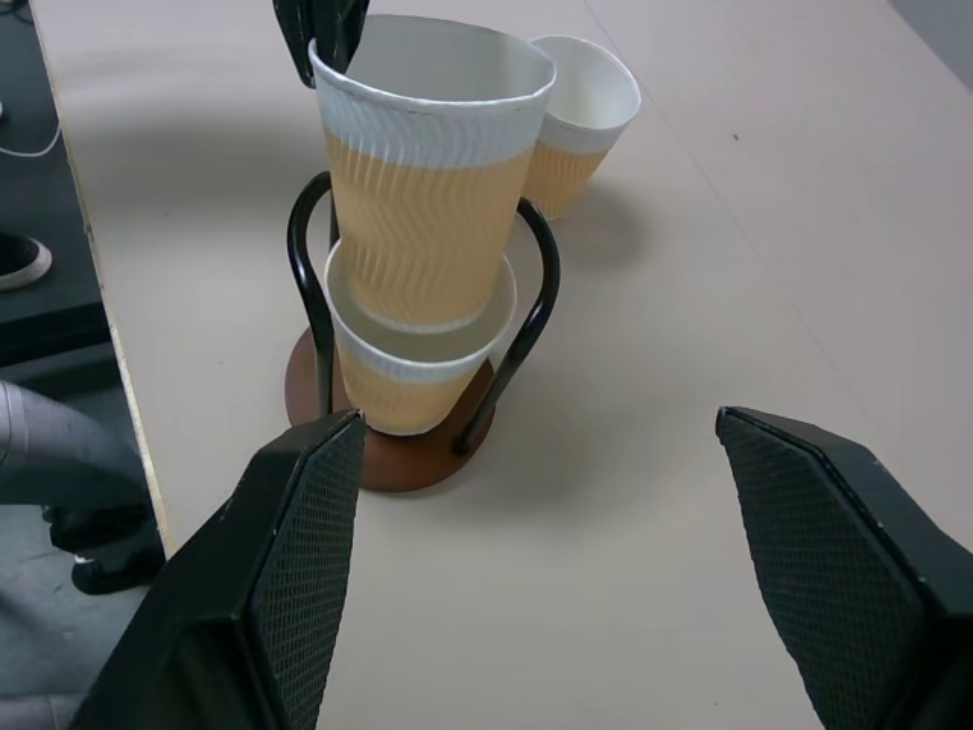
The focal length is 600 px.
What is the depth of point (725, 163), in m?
0.45
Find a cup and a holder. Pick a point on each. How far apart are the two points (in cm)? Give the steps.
Cup: at (596, 99), depth ~ 34.6 cm
Holder: at (414, 463), depth ~ 28.6 cm
Offset in the image plane ~ 22.3 cm
Depth offset = 34.6 - 28.6 = 6.0 cm
Total distance = sqrt(offset in the image plane**2 + depth offset**2) = sqrt(22.3**2 + 6.0**2) = 23.1 cm
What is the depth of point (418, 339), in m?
0.22
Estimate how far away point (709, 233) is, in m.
0.42
